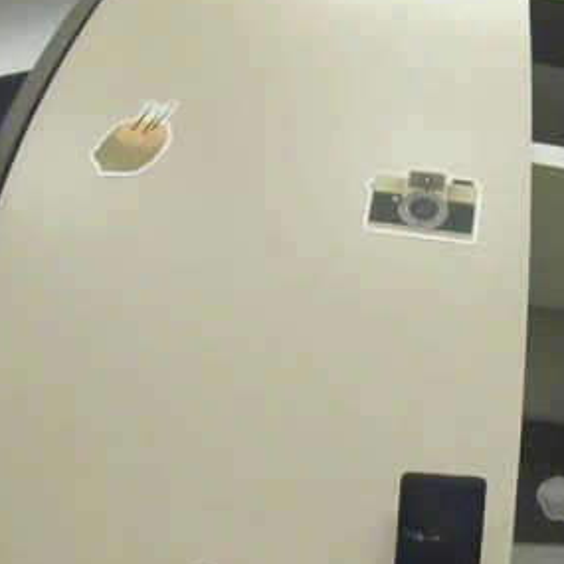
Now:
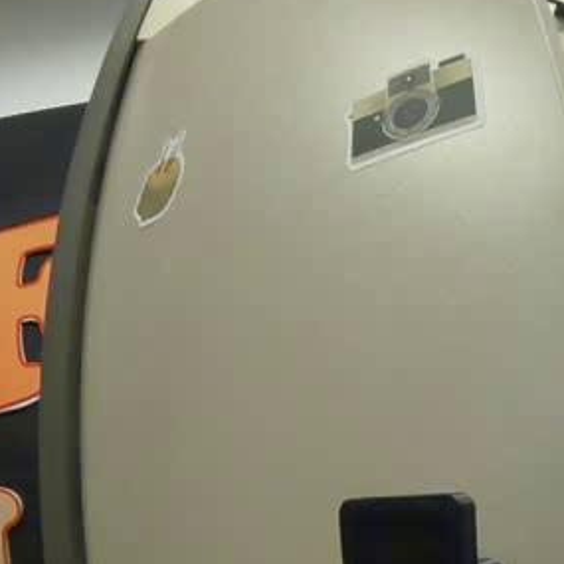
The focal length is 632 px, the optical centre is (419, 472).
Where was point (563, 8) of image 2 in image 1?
out of view
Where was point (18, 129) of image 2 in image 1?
hidden
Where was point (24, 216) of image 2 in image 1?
hidden
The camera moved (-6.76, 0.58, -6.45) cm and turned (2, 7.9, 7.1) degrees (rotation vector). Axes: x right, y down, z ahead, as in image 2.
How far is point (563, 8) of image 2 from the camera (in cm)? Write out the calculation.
Match in image 1: out of view, so can't triangulate
Estimated depth ≈ 34.9 cm
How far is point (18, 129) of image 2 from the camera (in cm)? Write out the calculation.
Match in image 1: hidden, so can't triangulate
Estimated depth ≈ 68.1 cm
